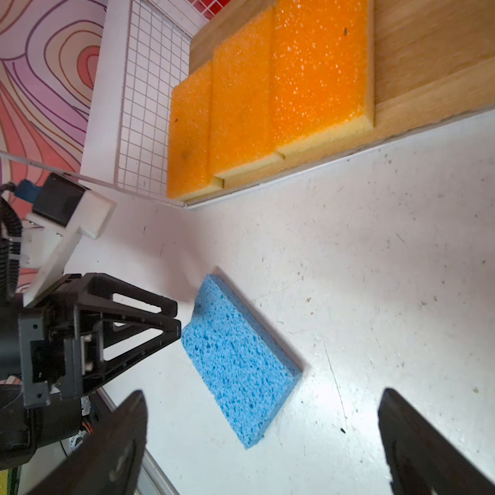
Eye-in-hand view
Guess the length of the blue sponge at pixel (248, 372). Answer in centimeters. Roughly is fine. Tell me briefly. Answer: Judging from the image, the blue sponge at pixel (248, 372) is about 11 centimetres long.
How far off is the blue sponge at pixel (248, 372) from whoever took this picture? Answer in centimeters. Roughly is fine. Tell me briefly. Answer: In camera coordinates, the blue sponge at pixel (248, 372) has a depth of 22 centimetres.
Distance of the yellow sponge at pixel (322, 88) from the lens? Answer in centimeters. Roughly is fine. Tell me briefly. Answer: In this image, the depth of the yellow sponge at pixel (322, 88) is roughly 18 centimetres.
